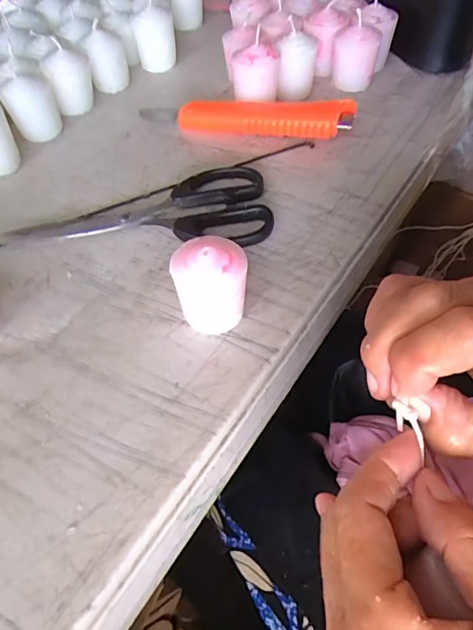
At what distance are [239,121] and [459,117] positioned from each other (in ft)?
0.616

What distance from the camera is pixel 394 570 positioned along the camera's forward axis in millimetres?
137

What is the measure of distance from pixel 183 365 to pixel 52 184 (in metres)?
0.191

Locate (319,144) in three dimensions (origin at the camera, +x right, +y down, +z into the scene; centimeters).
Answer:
(6.3, -13.0, 35.6)

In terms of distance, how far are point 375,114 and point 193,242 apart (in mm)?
245

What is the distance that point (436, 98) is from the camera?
40.1 cm

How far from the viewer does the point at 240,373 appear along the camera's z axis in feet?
0.786

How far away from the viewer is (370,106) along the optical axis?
1.311ft

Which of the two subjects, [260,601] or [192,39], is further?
[192,39]

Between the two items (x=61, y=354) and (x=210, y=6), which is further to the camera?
(x=210, y=6)

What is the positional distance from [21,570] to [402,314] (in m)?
0.181

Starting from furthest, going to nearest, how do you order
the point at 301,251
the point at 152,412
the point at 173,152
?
the point at 173,152, the point at 301,251, the point at 152,412

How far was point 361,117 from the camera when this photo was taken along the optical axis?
383 mm

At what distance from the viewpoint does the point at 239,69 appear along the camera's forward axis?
373mm

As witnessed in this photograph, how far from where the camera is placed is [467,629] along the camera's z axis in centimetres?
13.1

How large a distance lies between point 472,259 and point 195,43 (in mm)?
500

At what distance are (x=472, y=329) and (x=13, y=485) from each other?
0.198 meters

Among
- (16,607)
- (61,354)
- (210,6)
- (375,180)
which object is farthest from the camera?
(210,6)

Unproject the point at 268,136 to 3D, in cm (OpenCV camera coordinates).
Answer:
(2.5, -13.9, 36.2)

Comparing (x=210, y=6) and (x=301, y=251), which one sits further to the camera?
(x=210, y=6)

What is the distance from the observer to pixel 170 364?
0.799ft

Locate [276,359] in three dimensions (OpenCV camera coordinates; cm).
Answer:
(2.1, 2.3, 24.6)

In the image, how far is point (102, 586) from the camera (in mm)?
182
